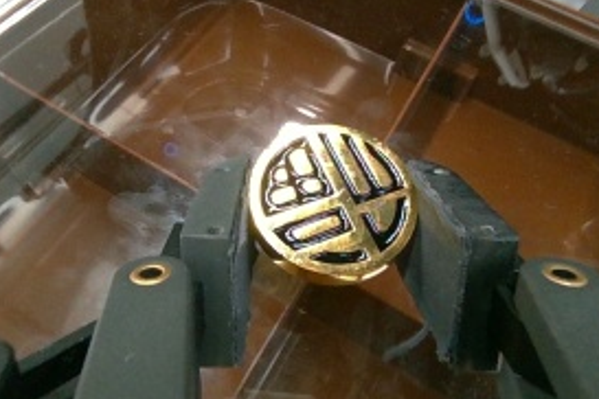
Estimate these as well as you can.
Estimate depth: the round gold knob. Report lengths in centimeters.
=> 9.3 cm
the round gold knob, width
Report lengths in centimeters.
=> 3.1 cm
